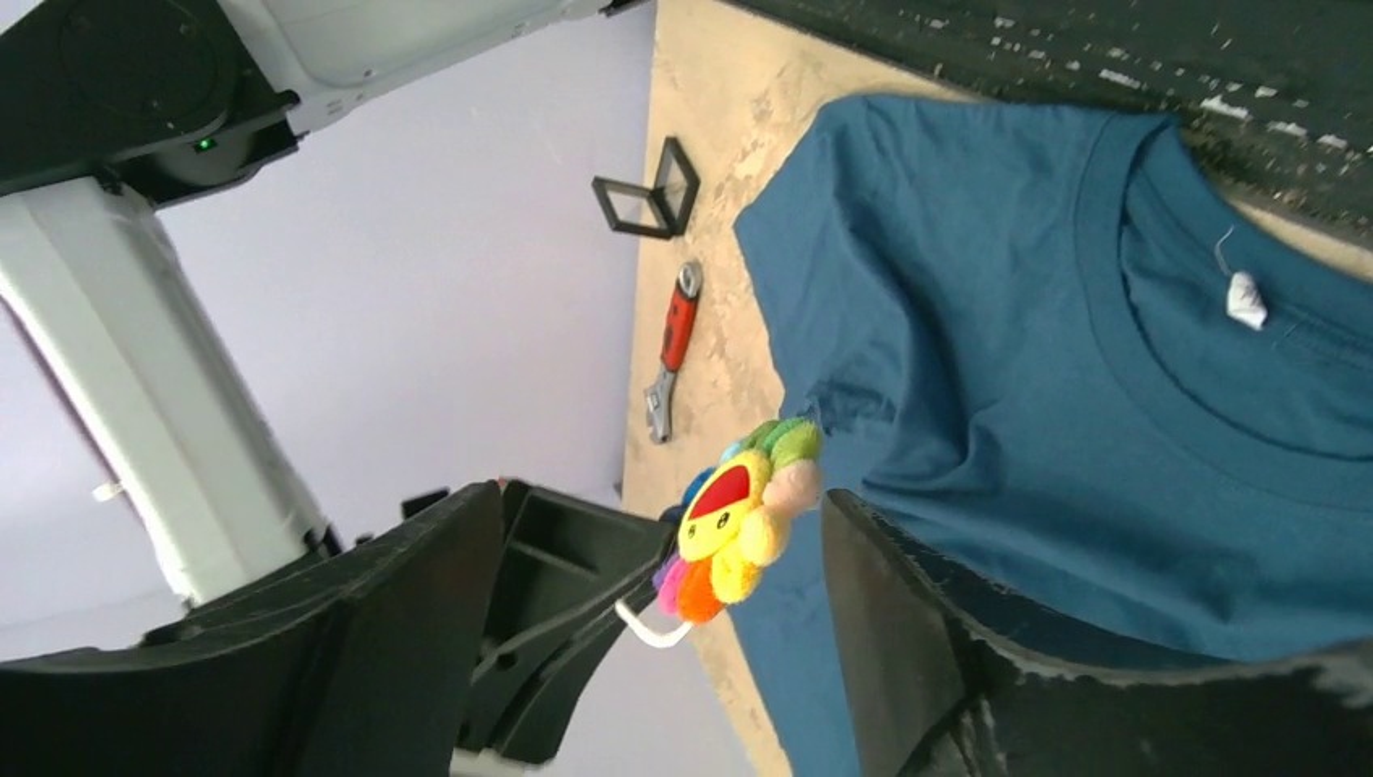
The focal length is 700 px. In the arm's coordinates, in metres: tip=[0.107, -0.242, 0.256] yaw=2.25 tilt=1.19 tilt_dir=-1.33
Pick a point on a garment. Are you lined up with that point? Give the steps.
Garment: pixel (1113, 444)
Spot straight below the gripper: (1321, 347)
Error right in the picture ~ -0.058 m
Error up in the picture ~ -0.067 m
Picture right, in the arm's axes = (cos(yaw), sin(yaw)) = (cos(2.25), sin(2.25)) = (-0.628, 0.778)
Picture up, in the arm's axes = (-sin(yaw), cos(yaw)) = (-0.778, -0.628)
Move = error right * picture right + error up * picture up = -0.058 * (-0.628, 0.778) + (-0.067) * (-0.778, -0.628) = (0.089, -0.003) m
Goal = tip + move = (0.107, -0.242) + (0.089, -0.003) = (0.196, -0.245) m
Distance to move = sqrt(0.089**2 + (-0.003)**2) = 0.089 m
Lined up (within 0.02 m)? 0.089 >= 0.02, so no
